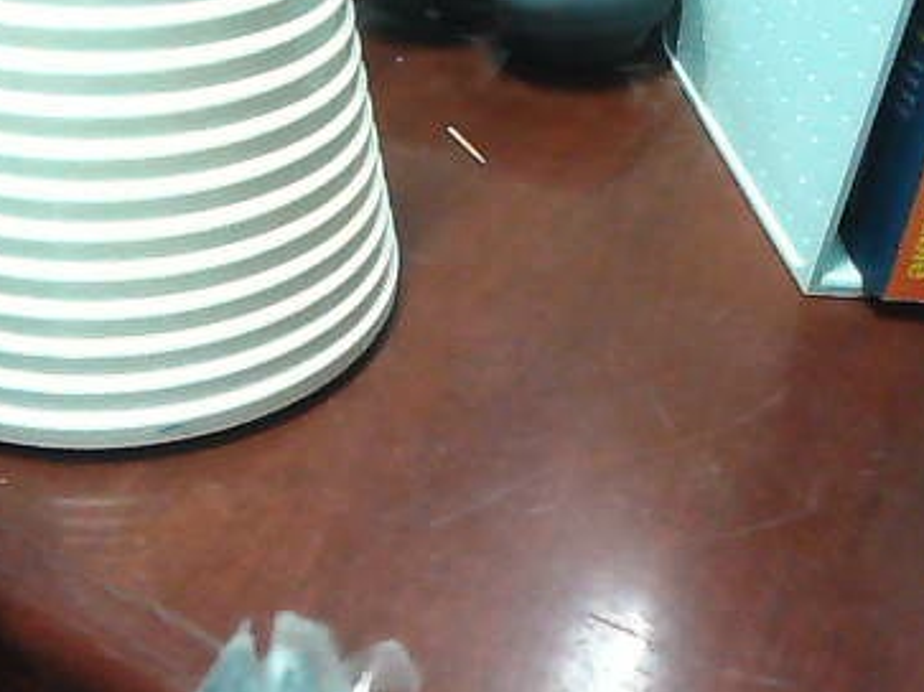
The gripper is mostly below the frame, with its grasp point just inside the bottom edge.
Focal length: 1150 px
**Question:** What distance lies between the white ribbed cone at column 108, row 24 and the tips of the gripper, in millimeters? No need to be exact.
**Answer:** 195

